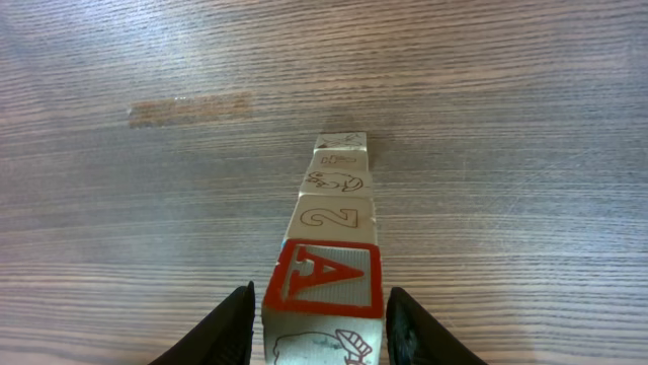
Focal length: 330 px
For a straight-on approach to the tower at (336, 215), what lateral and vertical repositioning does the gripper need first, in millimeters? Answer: right 6, up 12
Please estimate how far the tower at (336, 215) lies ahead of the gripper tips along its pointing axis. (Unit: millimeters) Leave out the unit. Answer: 30
